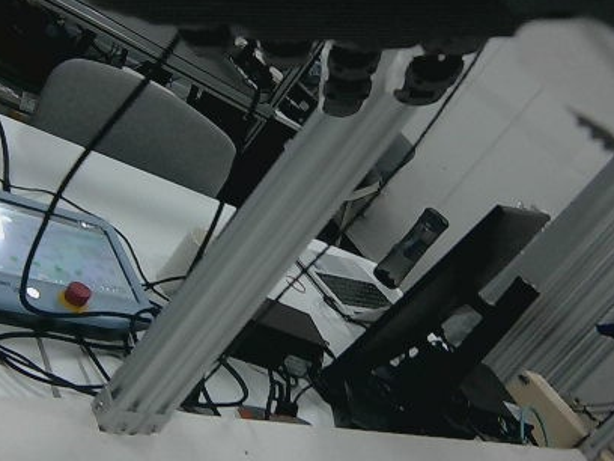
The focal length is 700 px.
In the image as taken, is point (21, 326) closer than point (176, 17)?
No

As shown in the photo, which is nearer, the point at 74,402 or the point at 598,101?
the point at 598,101

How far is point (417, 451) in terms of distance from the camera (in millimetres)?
987

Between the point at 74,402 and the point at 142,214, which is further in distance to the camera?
the point at 142,214

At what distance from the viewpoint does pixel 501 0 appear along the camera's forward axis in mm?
96

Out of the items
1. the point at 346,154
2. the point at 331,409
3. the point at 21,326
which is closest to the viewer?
the point at 346,154

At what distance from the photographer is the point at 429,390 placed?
1.215 m

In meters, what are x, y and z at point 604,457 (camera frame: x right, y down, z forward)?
(0.627, 0.478, 1.509)

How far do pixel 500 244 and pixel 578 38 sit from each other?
1.067m

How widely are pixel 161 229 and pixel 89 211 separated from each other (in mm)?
153

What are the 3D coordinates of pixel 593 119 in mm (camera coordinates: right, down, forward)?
(68, -26, 167)

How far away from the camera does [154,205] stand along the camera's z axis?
4.172ft

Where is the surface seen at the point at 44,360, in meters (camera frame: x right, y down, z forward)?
(-0.282, 0.140, 0.743)

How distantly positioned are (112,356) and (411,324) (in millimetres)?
487

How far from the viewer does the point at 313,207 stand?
1.797 feet

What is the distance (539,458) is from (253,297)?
92.2cm

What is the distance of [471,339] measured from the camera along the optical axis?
3.788 feet

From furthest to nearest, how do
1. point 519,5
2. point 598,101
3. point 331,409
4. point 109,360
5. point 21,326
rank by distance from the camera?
point 331,409 → point 109,360 → point 21,326 → point 598,101 → point 519,5

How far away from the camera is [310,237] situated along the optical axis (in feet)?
1.857

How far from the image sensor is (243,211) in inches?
22.27

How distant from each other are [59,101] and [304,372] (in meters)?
0.660

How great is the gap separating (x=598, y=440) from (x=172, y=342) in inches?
47.29

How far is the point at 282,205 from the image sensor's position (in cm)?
54.5
